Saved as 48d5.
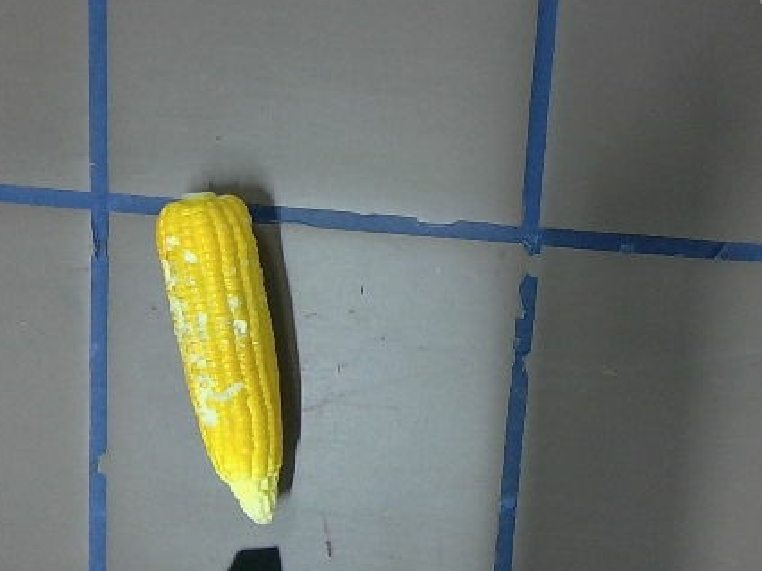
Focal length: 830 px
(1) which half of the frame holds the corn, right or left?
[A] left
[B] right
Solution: A
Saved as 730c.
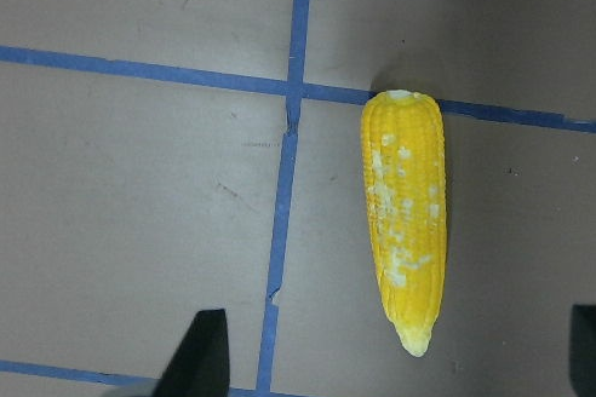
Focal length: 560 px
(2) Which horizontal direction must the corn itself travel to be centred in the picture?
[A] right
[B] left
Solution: B
